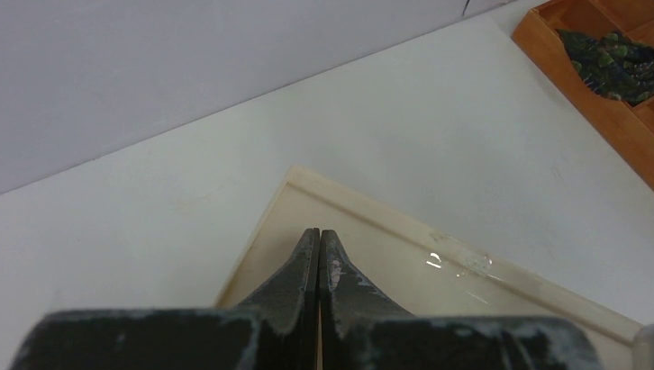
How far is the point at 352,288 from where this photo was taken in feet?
0.288

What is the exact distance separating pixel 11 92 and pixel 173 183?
152 mm

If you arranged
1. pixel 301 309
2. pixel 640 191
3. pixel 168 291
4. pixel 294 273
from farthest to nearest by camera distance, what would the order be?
pixel 640 191 → pixel 168 291 → pixel 294 273 → pixel 301 309

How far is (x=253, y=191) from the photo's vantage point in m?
0.406

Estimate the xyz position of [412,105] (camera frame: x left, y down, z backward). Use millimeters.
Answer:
(-102, -95, -466)

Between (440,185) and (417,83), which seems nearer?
(440,185)

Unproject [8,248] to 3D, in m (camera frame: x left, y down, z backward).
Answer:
(0.298, 0.060, -0.358)

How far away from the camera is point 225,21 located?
338 mm

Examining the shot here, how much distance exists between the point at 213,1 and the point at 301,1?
8.5 cm

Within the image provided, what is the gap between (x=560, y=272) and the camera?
403mm

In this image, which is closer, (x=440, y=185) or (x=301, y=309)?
(x=301, y=309)

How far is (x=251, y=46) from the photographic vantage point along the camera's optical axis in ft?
1.247

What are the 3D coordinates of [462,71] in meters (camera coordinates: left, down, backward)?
(-0.171, -0.143, -0.492)

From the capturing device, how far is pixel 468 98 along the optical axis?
47.7 centimetres

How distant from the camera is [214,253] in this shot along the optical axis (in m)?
0.377

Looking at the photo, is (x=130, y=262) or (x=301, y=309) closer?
(x=301, y=309)

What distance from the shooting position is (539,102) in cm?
48.4

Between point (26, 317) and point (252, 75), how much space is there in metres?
0.309

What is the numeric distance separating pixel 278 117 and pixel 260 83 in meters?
0.042

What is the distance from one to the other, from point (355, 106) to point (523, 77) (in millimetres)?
226

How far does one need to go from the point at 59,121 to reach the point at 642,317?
23.30 inches

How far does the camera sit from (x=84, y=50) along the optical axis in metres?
0.294

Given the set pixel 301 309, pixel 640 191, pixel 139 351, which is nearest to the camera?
pixel 139 351
